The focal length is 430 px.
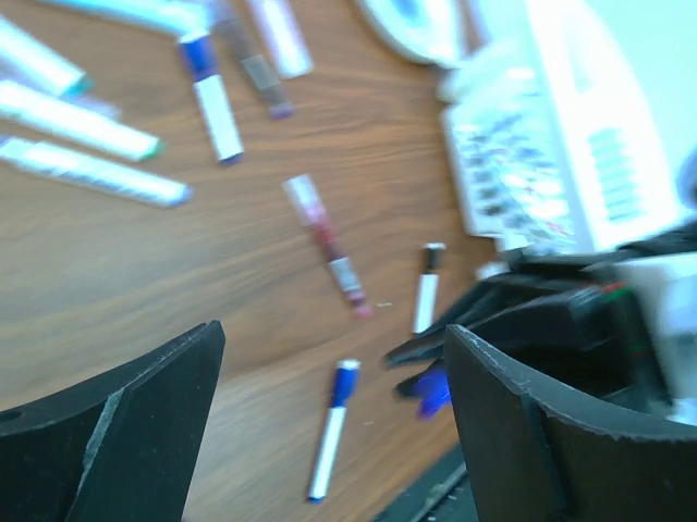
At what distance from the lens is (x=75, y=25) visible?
29.2cm

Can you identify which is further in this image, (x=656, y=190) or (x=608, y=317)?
(x=656, y=190)

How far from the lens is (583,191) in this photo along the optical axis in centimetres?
39.9

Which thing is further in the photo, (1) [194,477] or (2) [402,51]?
(2) [402,51]

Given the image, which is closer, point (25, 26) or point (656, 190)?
point (25, 26)

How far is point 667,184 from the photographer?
64.2 cm

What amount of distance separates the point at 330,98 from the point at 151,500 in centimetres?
41.1

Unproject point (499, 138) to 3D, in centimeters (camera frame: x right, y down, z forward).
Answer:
(17.0, -14.9, 50.0)

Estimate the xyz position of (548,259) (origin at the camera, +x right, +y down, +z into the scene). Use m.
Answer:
(0.098, -0.003, 0.215)

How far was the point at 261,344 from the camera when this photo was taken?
0.33 meters

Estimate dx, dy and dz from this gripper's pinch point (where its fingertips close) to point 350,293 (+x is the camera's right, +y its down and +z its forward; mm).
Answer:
(3, 2, 241)

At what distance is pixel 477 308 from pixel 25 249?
10.34 inches

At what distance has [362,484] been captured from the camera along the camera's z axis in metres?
0.35

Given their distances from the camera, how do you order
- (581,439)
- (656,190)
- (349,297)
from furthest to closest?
(656,190)
(349,297)
(581,439)

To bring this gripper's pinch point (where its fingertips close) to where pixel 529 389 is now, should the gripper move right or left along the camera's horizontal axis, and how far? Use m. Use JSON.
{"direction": "right", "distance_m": 0.045}

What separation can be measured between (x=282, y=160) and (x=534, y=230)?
0.28 m

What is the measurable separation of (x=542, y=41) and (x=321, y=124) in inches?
9.58

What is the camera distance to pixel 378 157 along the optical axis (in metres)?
0.46

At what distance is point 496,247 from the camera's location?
1.884 ft

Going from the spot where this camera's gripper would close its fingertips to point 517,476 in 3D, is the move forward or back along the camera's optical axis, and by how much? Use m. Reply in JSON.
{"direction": "back", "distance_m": 0.063}

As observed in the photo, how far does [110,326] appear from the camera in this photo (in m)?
0.26

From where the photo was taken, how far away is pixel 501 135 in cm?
49.7

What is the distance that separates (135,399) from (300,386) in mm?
258

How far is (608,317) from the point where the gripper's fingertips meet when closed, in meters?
0.11

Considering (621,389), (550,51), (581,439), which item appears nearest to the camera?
(581,439)

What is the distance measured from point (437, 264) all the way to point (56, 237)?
347mm

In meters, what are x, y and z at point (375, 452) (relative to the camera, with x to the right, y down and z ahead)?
(0.017, 0.165, 0.369)
